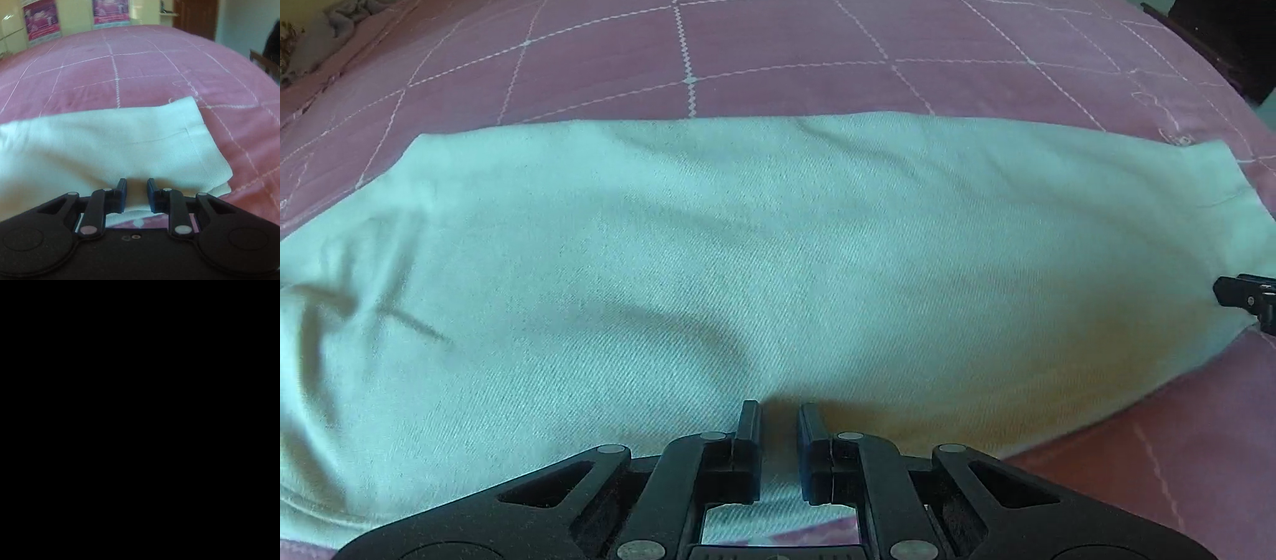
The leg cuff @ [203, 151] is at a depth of 171 millimeters.
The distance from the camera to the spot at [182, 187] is 142 millimeters.
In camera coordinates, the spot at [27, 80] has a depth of 371 millimeters.
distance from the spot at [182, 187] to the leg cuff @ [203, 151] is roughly 54 millimeters
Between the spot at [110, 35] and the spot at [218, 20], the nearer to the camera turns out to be the spot at [110, 35].
